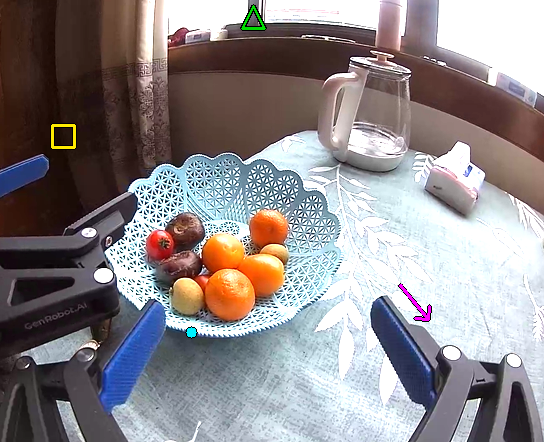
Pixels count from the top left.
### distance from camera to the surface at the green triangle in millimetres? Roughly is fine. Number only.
665

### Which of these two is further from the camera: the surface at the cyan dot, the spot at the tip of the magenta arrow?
spot at the tip of the magenta arrow

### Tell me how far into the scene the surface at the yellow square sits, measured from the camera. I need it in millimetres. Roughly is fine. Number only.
1086

